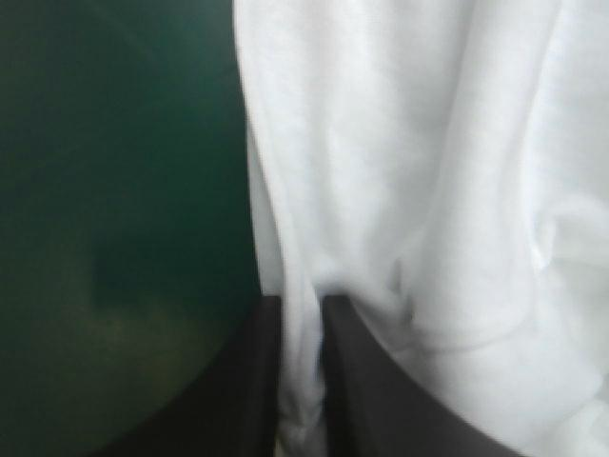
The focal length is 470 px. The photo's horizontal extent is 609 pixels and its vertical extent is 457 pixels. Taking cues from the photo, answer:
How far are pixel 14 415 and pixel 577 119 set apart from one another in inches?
6.68

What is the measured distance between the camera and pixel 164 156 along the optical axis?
11.9 cm

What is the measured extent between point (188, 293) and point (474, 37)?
9.7 cm

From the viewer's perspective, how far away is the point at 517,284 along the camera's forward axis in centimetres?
11.4

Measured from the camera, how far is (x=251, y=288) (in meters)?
0.13

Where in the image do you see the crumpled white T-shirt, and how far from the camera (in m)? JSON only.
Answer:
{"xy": [429, 190], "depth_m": 0.122}

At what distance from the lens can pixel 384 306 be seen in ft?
0.40

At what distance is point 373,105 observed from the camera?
12.2 cm

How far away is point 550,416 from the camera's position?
0.11 meters

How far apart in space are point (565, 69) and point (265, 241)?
87 mm

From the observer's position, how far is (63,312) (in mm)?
127

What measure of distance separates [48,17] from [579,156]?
0.14 meters

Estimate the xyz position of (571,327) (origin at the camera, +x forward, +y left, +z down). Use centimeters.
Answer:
(12.2, -6.9, 3.2)

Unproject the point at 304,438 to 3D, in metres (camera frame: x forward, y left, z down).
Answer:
(0.114, -0.001, 0.056)

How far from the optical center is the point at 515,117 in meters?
0.11
